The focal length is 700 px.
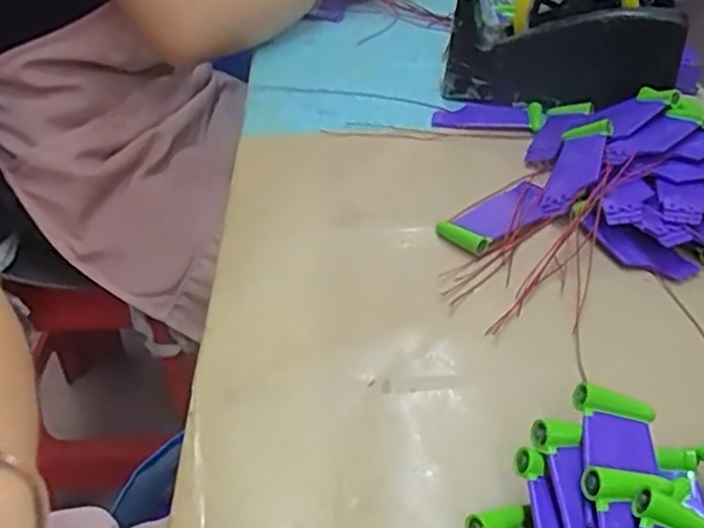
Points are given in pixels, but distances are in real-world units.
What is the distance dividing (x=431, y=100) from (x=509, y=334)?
299 millimetres

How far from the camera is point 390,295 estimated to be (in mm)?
409

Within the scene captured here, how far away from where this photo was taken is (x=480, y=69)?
59.1 cm

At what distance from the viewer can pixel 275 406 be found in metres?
0.351

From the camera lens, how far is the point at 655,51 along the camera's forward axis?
1.756ft

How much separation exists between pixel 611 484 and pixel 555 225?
0.781ft

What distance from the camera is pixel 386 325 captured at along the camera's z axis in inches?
15.35

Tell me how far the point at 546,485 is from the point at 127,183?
625mm

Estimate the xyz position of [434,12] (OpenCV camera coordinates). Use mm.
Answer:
(91, -275, 767)

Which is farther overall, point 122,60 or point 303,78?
point 122,60

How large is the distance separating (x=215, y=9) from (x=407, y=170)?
0.887 feet

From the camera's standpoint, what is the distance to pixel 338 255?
44.1cm

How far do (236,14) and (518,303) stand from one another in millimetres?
431

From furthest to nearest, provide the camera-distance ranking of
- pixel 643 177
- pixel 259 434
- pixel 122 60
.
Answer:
pixel 122 60 > pixel 643 177 > pixel 259 434

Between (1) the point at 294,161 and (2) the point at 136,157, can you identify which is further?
(2) the point at 136,157

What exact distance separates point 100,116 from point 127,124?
30 mm

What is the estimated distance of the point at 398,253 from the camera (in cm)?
44.2

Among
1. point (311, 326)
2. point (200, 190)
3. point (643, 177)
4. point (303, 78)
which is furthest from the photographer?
point (200, 190)

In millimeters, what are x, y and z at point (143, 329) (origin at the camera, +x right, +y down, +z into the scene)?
(-265, 84, 913)

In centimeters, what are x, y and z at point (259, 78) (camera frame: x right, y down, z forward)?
(-8.3, -16.8, 64.9)

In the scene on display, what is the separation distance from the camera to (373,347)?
37.6 centimetres

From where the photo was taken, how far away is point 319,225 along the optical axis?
468 millimetres

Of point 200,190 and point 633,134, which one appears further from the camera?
point 200,190
